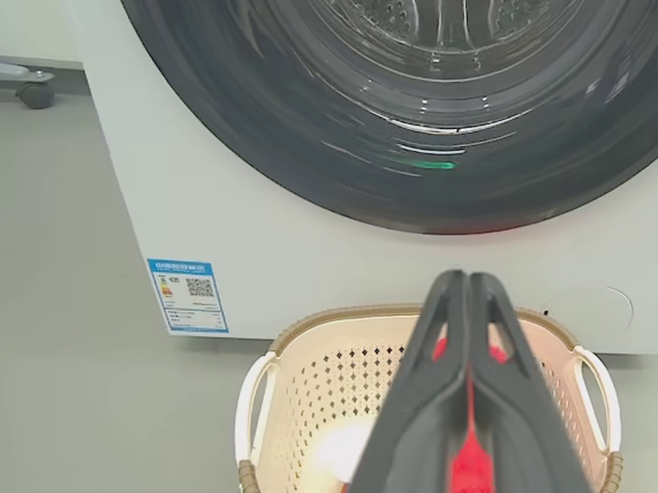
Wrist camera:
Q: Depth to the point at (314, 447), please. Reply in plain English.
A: The point at (314, 447) has a depth from the camera of 22 inches.
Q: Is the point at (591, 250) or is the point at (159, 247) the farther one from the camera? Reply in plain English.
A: Between the point at (159, 247) and the point at (591, 250), the one that lies farther from the camera is the point at (159, 247).
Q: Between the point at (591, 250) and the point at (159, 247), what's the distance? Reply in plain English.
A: The distance from the point at (591, 250) to the point at (159, 247) is 17 inches.
